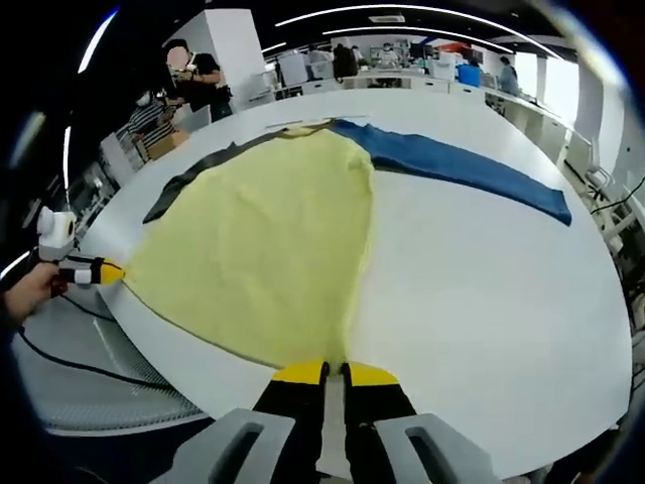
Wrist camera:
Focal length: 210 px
The 3D distance between the spot at pixel [350, 286] and the spot at pixel [221, 401] comes to 13 cm.
The 3D distance between the spot at pixel [252, 365] and the spot at pixel [324, 230] comes to 12 cm.
The 3D distance between the spot at pixel [425, 407] and the spot at pixel [433, 322] comes to 6 cm.
The photo places the spot at pixel [350, 286] at a depth of 15 cm.
Seen from the camera, the spot at pixel [252, 365] lies at a depth of 13 cm.
The camera sees the spot at pixel [425, 407] at a depth of 9 cm.
For the spot at pixel [324, 230] versus the spot at pixel [433, 322], the deeper object is the spot at pixel [324, 230].
